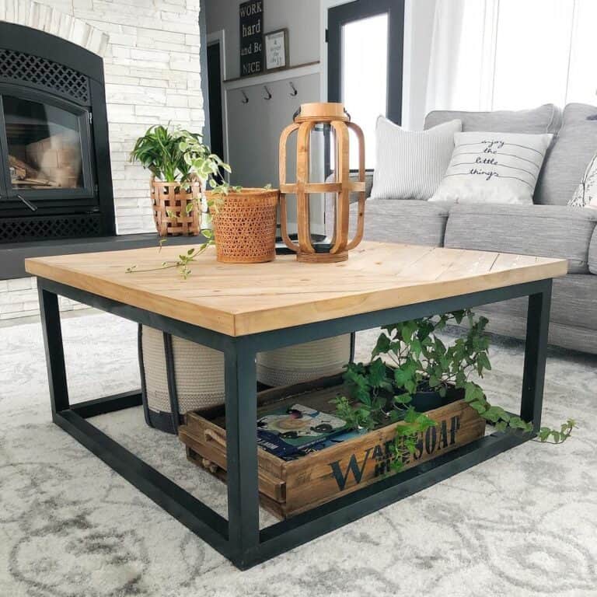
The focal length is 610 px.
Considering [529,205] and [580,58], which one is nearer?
[529,205]

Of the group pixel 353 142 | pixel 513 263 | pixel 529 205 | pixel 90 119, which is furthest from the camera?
pixel 353 142

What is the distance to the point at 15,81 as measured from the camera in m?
2.89

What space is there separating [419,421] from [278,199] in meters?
0.55

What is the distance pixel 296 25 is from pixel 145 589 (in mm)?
4735

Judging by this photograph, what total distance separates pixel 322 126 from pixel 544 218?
1.08m

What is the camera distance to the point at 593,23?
3127 mm

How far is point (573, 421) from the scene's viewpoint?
1.38 metres

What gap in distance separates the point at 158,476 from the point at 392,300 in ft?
1.85

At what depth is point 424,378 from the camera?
1.46m

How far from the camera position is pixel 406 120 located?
413 centimetres

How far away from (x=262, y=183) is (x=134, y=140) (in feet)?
7.30

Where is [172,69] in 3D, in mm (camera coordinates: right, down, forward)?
(-705, -1285, 3436)

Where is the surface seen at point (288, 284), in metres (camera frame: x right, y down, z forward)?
(-0.02, -0.02, 1.05)

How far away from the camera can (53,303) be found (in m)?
1.51

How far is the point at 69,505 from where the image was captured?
1.14 m

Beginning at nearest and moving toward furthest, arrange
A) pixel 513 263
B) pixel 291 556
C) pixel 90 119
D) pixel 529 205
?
1. pixel 291 556
2. pixel 513 263
3. pixel 529 205
4. pixel 90 119

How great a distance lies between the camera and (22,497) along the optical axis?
3.86 ft

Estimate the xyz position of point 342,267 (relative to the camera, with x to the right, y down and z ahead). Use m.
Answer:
(0.09, -0.06, 1.24)

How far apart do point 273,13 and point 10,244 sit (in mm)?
3251

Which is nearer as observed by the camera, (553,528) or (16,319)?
(553,528)

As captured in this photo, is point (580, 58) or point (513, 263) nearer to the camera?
point (513, 263)

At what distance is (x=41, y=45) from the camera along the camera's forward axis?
293 centimetres
